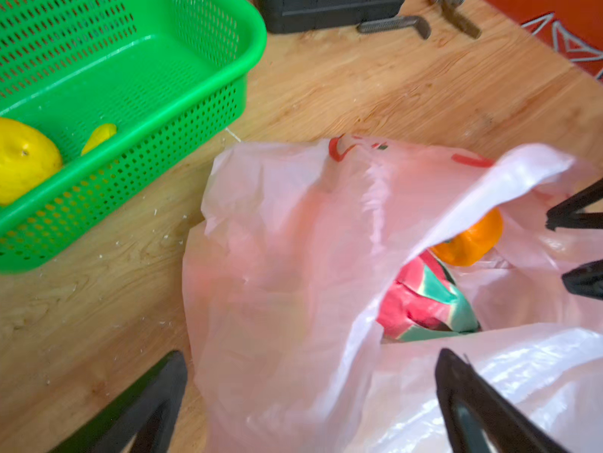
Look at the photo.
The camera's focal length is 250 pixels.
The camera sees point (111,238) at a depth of 274 millimeters.
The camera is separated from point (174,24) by 364 millimeters.
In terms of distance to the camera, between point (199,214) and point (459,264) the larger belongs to point (199,214).
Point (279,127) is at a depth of 336 millimeters.
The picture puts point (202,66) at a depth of 358 millimeters.
